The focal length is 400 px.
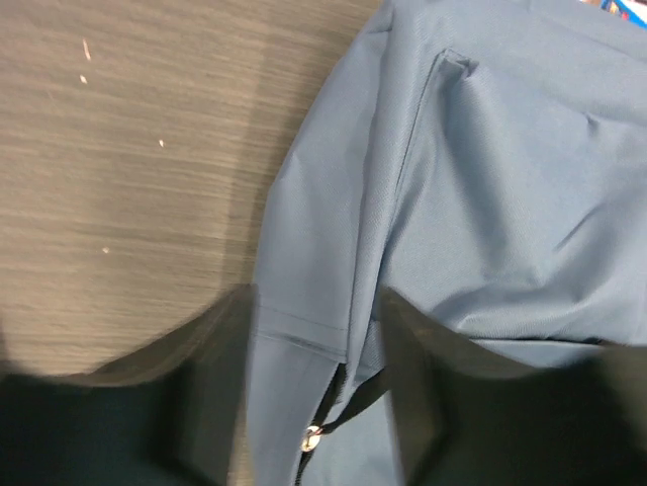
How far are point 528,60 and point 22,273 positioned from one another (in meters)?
0.301

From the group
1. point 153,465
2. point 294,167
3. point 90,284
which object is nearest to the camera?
point 153,465

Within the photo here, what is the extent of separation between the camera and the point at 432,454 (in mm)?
75

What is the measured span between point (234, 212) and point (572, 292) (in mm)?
219

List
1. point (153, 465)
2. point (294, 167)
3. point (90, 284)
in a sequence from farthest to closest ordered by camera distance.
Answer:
1. point (90, 284)
2. point (294, 167)
3. point (153, 465)

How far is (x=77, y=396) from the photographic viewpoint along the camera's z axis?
0.043 meters

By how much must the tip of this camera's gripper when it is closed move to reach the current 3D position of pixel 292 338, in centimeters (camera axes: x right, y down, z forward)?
(-1.4, 3.4, 7.2)

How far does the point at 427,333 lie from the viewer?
3.76 inches

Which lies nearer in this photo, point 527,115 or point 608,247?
point 527,115

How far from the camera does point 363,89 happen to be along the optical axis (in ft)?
0.640

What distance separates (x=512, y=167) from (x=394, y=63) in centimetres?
8.3

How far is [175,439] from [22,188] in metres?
0.222

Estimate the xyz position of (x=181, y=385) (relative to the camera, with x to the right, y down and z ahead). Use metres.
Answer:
(-0.024, 0.024, 0.067)

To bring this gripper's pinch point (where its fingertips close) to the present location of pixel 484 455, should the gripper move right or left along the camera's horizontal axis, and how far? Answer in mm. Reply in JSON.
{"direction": "right", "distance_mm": 27}

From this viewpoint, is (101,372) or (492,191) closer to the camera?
(101,372)

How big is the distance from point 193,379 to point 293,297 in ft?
0.477

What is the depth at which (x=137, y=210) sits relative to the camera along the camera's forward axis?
238 millimetres

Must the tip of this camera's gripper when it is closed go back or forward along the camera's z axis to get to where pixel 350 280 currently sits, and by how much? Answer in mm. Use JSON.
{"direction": "forward", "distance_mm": 59}

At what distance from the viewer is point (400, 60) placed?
0.612 ft

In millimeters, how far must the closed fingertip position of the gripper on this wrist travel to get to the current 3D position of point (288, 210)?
72

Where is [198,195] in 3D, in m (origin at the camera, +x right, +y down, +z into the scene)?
(-0.079, -0.031, 0.249)

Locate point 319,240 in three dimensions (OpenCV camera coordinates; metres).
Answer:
(-0.002, -0.002, 0.209)

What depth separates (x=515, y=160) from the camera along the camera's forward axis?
21.0 cm

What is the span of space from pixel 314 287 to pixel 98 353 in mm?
135

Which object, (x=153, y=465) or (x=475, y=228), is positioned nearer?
(x=153, y=465)

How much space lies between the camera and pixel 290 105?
0.267 m

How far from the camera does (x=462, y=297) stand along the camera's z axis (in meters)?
0.234
